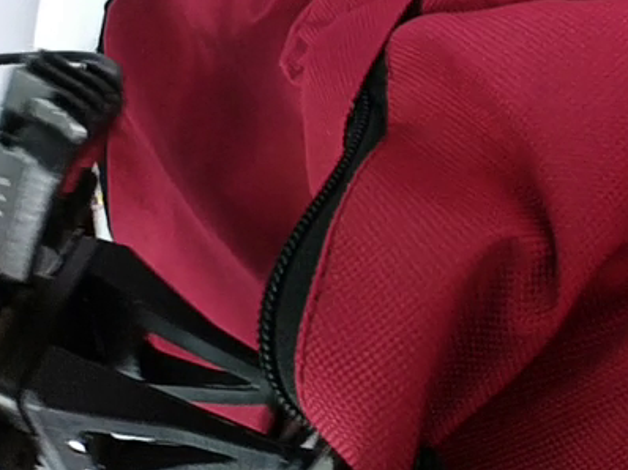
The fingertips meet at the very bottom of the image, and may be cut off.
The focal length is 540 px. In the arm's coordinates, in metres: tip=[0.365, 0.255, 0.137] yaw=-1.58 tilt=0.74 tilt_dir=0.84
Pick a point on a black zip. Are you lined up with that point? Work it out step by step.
Black zip: pixel (289, 283)
Spot straight below the gripper: (447, 436)
Gap right in the picture ~ -0.016 m
Gap up in the picture ~ 0.035 m
Picture right, in the arm's axes = (cos(yaw), sin(yaw)) = (cos(-1.58), sin(-1.58)) = (-0.009, -1.000)
Picture up, in the arm's axes = (-sin(yaw), cos(yaw)) = (1.000, -0.009)
Move = gap right * picture right + gap up * picture up = -0.016 * (-0.009, -1.000) + 0.035 * (1.000, -0.009) = (0.035, 0.016) m
New position = tip + move = (0.365, 0.255) + (0.035, 0.016) = (0.400, 0.271) m
Distance to move = sqrt(0.035**2 + 0.016**2) = 0.038 m
Lined up (within 0.02 m)? 0.038 >= 0.02, so no
